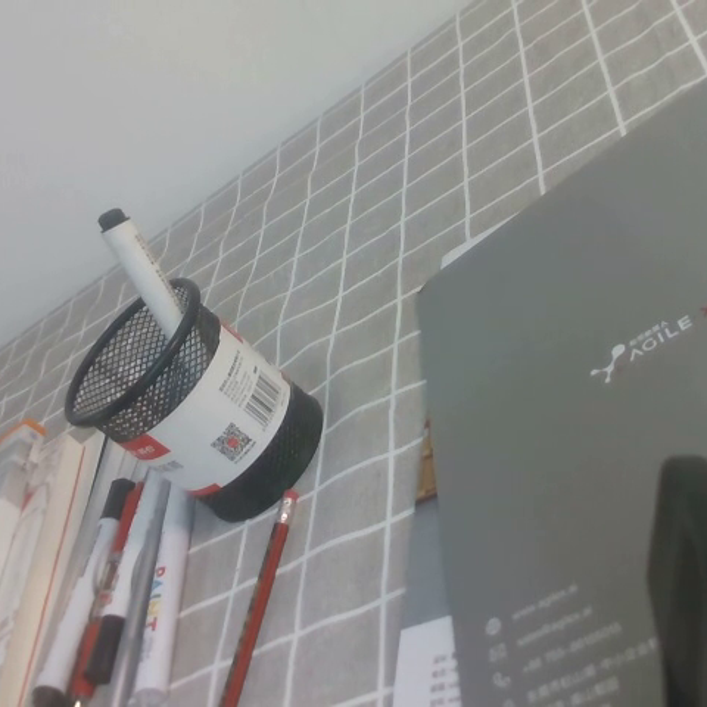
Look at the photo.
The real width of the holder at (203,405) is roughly 70 mm.
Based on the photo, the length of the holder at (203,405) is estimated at 118 mm.
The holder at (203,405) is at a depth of 393 mm.
